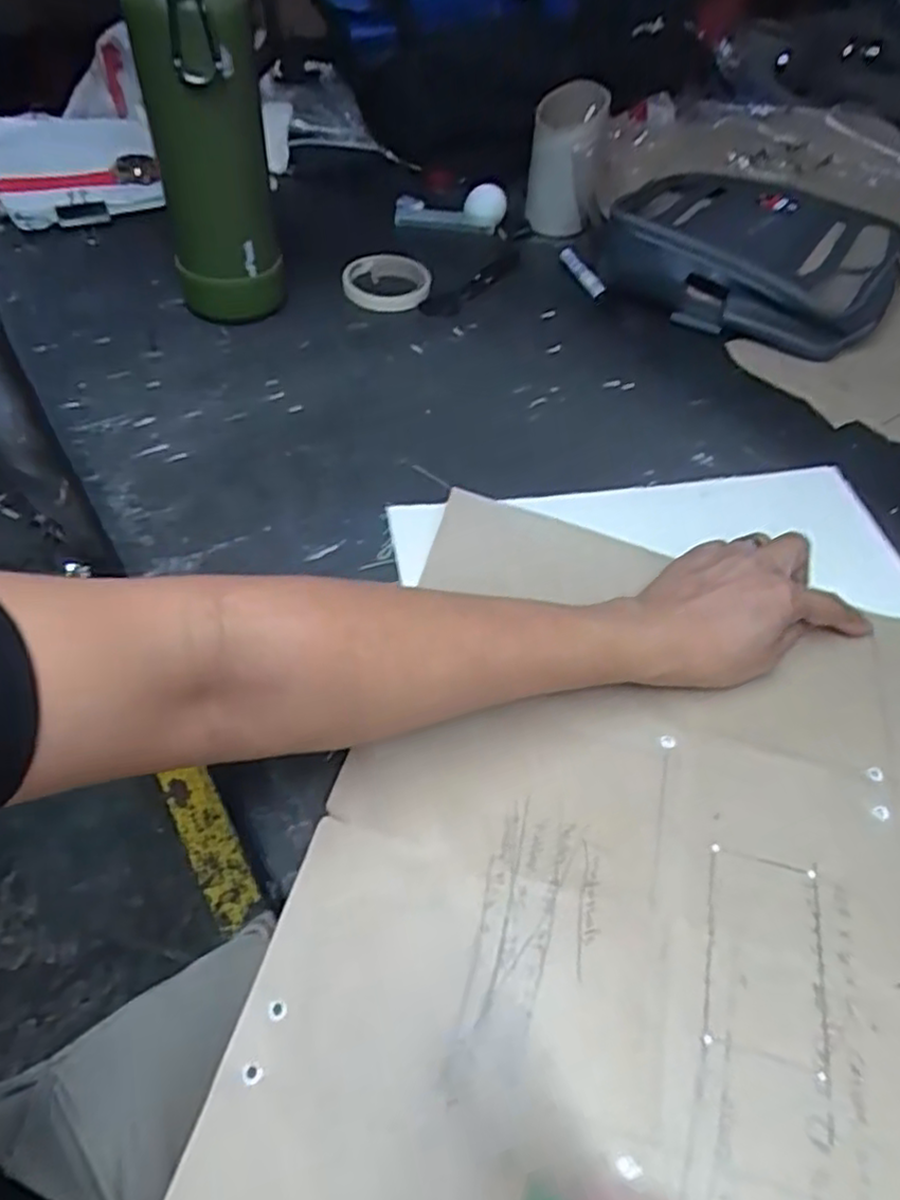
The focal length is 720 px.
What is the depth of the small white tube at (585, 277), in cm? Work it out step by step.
Edges: (560, 250), (602, 295)
Physical size ≈ 6.5 cm
Size in the image = sqrt((602 - 560)^2 + (295 - 250)^2) = 62 px
Depth = focal length * physical size / size in the image = 720 * 6.5 / 62 = 75.5 cm
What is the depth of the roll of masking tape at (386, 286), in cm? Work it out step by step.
Edges: (341, 282), (431, 282)
Physical size ≈ 8.7 cm
Size in the image = 431 - 341 = 90 px
Depth = focal length * physical size / size in the image = 720 * 8.7 / 90 = 69.6 cm
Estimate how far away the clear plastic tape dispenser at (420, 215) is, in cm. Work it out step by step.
Edges: (395, 202), (506, 210)
Physical size ≈ 12.1 cm
Size in the image = sqrt((506 - 395)^2 + (210 - 202)^2) = 111 px
Depth = focal length * physical size / size in the image = 720 * 12.1 / 111 = 78.5 cm
